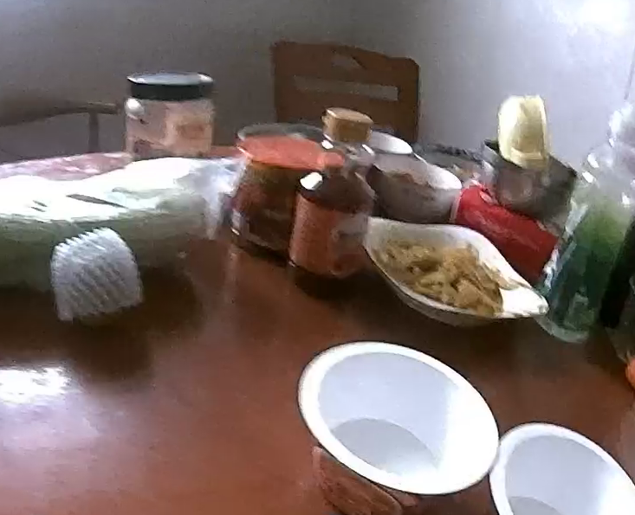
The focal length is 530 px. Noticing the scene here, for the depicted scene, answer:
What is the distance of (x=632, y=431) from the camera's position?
384 mm

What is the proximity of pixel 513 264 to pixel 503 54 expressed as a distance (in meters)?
0.795

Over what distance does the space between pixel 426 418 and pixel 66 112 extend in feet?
3.878

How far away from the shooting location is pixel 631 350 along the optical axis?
46.6 centimetres

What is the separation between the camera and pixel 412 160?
0.695 meters

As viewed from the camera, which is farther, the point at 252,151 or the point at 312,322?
the point at 252,151

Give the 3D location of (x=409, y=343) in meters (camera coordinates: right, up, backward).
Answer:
(0.074, -0.065, -0.419)

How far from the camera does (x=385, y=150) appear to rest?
0.708 metres

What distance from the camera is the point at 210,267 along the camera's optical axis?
0.461 metres

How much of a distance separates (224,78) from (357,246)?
109.8cm

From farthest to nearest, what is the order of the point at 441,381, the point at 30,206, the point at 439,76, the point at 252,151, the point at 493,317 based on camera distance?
the point at 439,76
the point at 252,151
the point at 493,317
the point at 30,206
the point at 441,381

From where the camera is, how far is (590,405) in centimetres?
40.0

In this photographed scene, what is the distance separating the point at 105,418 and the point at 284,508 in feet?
0.393

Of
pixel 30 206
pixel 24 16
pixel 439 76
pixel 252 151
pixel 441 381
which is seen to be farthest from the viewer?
pixel 439 76

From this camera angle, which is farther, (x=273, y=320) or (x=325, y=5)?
(x=325, y=5)

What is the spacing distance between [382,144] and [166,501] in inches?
23.63

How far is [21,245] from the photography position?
1.135 ft

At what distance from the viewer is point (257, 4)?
4.386ft

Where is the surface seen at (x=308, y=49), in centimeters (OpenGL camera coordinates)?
(0.2, 53.0, -128.2)

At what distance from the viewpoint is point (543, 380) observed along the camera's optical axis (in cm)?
41.6

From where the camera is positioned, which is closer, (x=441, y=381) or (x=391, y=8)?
(x=441, y=381)

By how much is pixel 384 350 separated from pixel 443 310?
0.149 m

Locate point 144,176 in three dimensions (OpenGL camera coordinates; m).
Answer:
(-0.139, 0.072, -0.424)
